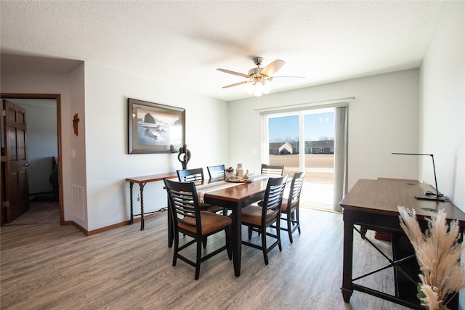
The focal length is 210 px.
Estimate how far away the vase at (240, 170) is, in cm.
305.0
